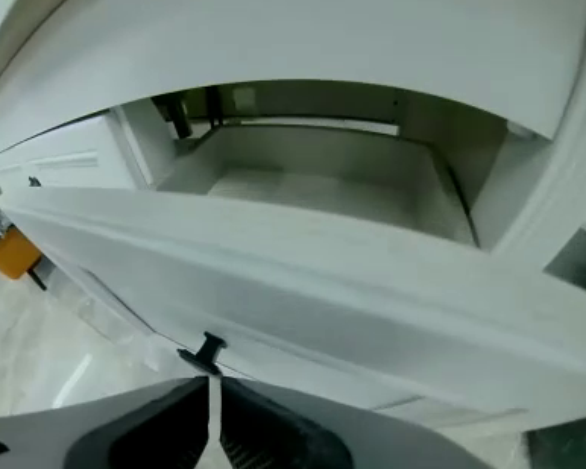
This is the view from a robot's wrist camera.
<question>I need the actual distance from the spot at (49, 164) to the spot at (216, 72), not the on-screen one. Reply in plain English.</question>
<answer>The spot at (49, 164) and the spot at (216, 72) are 28.6 cm apart.</answer>
<question>Of the spot at (216, 72) and the spot at (67, 117), which one is farther from the camera? Reply in plain English.</question>
<answer>Of the spot at (67, 117) and the spot at (216, 72), the one with the larger depth is the spot at (67, 117).</answer>
<question>Quick one: depth of the spot at (58, 78)? Reply in plain English.</question>
<answer>The depth at the spot at (58, 78) is 9.7 cm.</answer>
<question>If I'm looking through this camera, how far away is the spot at (254, 55)? Reply in plain English.</question>
<answer>Along the camera's viewing axis, the spot at (254, 55) is 8.9 cm out.</answer>
<question>Which is the more distant of the spot at (49, 164) and the spot at (44, 260)? Reply in plain English.</question>
<answer>Given the spot at (49, 164) and the spot at (44, 260), the farther one from the lens is the spot at (44, 260).</answer>
<question>Tell me how far into the scene the spot at (66, 166) sits, measured from the camera. Reply in plain English.</question>
<answer>The estimated depth of the spot at (66, 166) from the camera is 18.1 cm.</answer>
